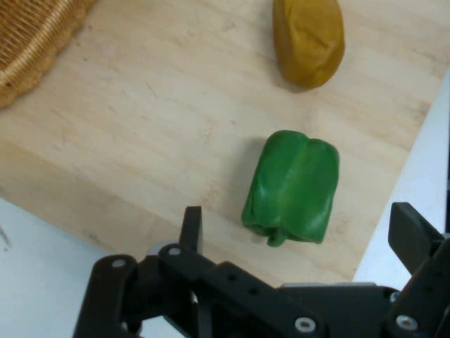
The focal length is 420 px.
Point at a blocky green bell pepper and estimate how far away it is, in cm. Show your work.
Position in the image: (291, 186)
Endpoints: (276, 246), (309, 138)
Span in the image = √((309 − 276)² + (246 − 138)²) = 113 px
True span ≈ 8.7 cm
Depth = focal length × true span ÷ span in the image = 420 × 8.7 ÷ 113 = 32.3 cm
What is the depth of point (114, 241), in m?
0.355
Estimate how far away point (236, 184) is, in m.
0.362
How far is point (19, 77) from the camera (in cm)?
32.0
